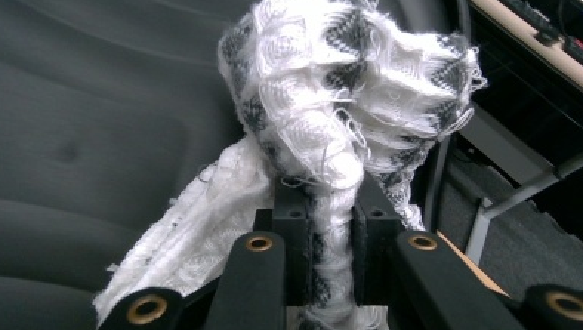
### Taking the bunched white-and-grey cloth @ [344, 95] as the closer one, how much farther is the point at [68, 227] (centimeters)?
About 12.7 centimetres.

### Range to the point at [40, 250] (centimeters)?
20.5 centimetres.

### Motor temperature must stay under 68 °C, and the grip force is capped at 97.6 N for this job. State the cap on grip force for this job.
97.6 N

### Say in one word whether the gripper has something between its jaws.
Yes

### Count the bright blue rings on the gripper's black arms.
The rings are brass-coloured, not blue.

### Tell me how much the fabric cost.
Can't tell its price from a photo.

